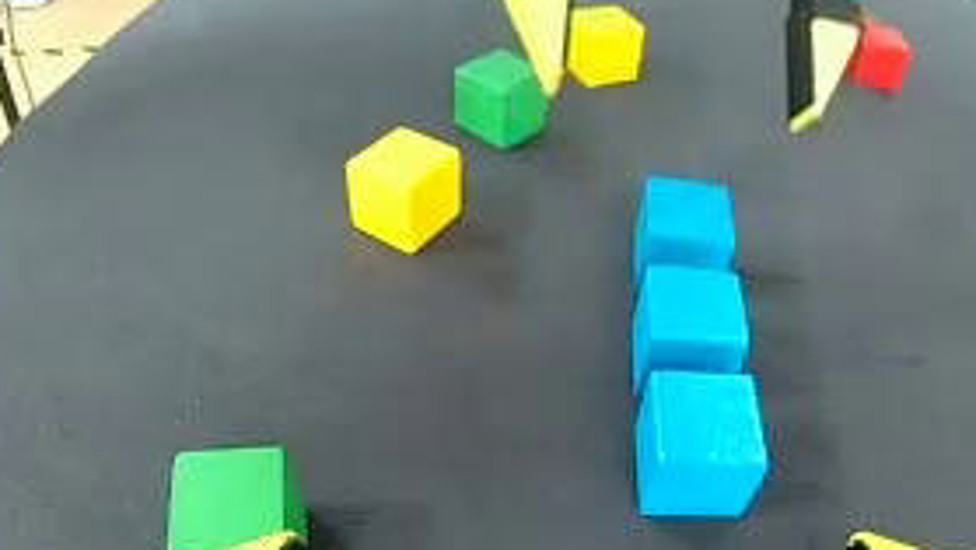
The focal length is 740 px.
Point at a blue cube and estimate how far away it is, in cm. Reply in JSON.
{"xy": [701, 443], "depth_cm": 18.6}
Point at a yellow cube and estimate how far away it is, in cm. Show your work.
Position in the image: (407, 180)
Endpoints: (348, 189), (460, 189)
Apparent size = 460 − 348 = 112 px
True size ≈ 4.1 cm
Depth = focal length × true size ÷ apparent size = 740 × 4.1 ÷ 112 = 27.1 cm
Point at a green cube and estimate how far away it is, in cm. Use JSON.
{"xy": [498, 92], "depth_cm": 30.0}
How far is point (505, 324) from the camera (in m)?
0.247
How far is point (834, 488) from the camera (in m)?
0.214
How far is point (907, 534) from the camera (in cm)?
20.3
